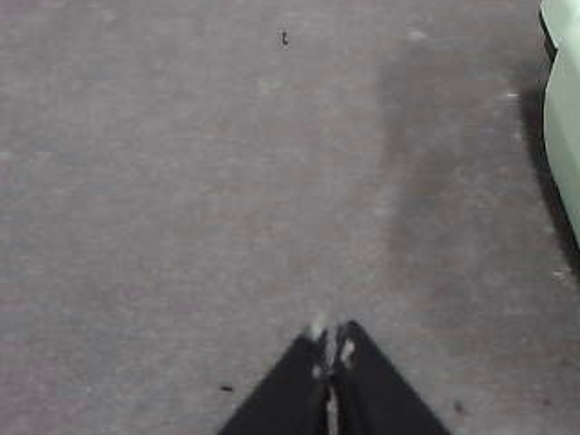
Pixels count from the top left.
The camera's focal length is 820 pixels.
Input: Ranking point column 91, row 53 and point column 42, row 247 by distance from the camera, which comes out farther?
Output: point column 91, row 53
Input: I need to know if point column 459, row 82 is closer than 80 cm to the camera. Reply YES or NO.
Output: YES
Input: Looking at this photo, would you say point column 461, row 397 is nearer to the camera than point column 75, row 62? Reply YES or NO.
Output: YES
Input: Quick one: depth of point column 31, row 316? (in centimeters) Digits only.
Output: 28.8
